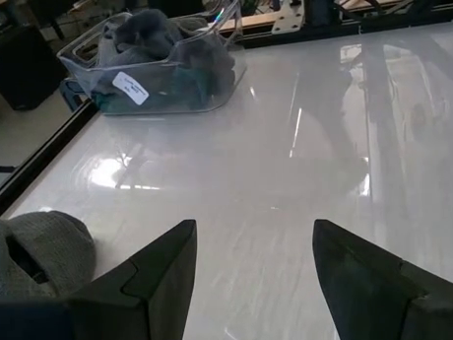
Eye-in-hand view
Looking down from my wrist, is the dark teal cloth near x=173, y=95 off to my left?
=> yes
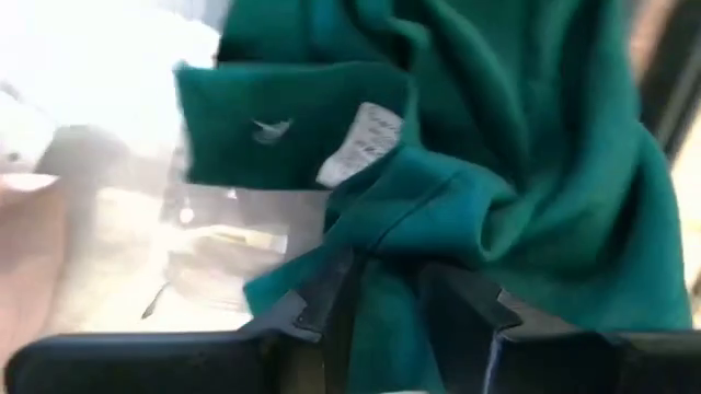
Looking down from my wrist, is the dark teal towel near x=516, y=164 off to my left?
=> no
